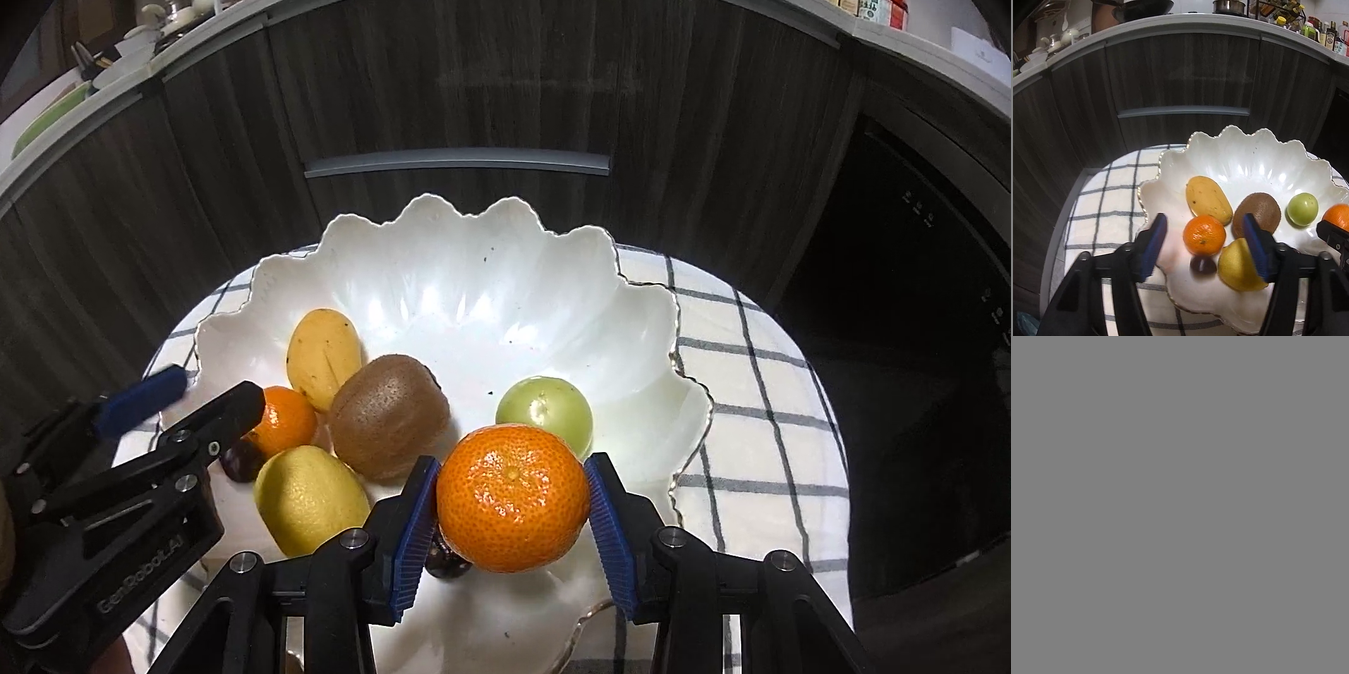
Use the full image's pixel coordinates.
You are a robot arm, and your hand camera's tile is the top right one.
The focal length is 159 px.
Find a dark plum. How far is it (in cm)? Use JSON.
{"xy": [1203, 265], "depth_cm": 14.4}
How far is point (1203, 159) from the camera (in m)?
0.248
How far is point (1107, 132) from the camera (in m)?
0.661
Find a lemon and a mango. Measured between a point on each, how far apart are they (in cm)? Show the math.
Lemon: pixel (1240, 266), depth ≈ 12.3 cm
Mango: pixel (1208, 199), depth ≈ 19.4 cm
Gap across the image ≈ 5.9 cm
Depth gap = 19.4 − 12.3 = 7.1 cm
Distance = √(gap across the image² + depth gap²) = √(5.9² + 7.1²) = 9.2 cm
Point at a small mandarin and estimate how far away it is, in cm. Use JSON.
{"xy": [1204, 234], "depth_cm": 15.6}
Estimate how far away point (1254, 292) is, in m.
0.138
